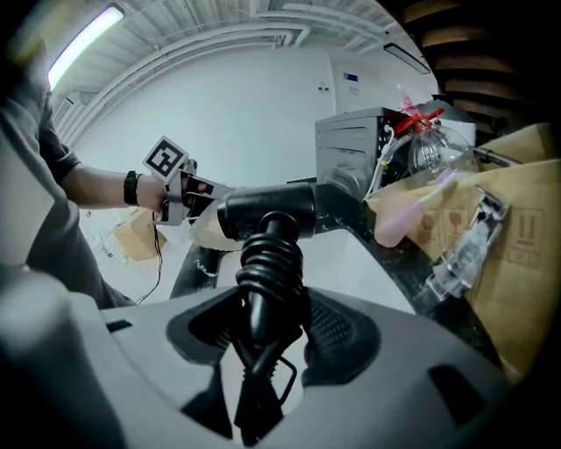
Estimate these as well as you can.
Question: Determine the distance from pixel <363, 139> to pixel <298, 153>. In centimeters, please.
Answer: About 169.6 centimeters.

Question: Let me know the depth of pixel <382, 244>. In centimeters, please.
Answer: It's 22.2 centimeters away.

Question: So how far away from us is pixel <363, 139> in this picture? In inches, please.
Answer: Close to 15.5 inches.

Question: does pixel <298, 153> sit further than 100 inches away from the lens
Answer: no

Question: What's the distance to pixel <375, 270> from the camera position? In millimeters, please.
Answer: 202 millimeters, roughly.

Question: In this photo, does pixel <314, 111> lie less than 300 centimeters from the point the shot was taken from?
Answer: yes

